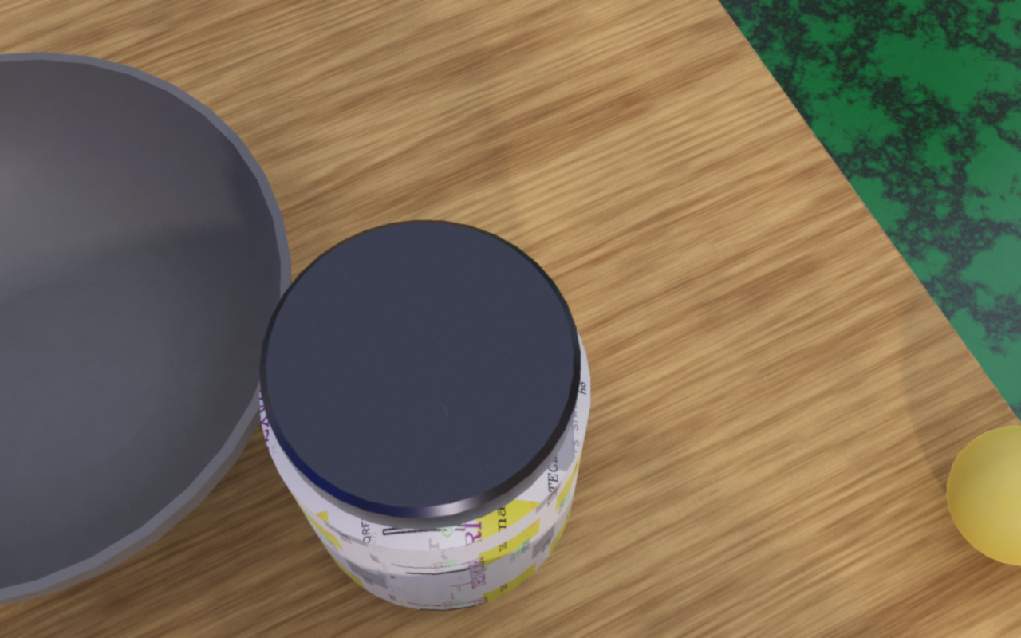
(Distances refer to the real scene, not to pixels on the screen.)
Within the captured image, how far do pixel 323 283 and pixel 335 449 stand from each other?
0.144ft

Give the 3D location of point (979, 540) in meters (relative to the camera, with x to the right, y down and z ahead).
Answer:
(0.142, 0.067, 0.355)

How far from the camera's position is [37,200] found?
1.346ft

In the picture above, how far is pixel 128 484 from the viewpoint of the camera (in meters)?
0.379

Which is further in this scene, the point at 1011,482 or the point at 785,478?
the point at 785,478

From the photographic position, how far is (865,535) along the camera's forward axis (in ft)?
1.243

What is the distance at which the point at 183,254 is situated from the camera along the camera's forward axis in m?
0.405

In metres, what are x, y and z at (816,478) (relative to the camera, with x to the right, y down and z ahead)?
(0.101, 0.053, 0.386)

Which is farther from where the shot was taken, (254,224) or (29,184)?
(29,184)

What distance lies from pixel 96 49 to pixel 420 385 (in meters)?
0.252

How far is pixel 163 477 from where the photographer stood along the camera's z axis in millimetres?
373

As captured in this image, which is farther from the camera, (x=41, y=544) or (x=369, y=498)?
(x=41, y=544)

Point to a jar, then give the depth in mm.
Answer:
[427, 410], 282 mm

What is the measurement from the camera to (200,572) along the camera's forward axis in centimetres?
37.4

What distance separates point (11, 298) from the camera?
0.408 m

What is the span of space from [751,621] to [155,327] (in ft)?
0.724

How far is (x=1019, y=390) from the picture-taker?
1.081m

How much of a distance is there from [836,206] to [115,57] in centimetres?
27.9
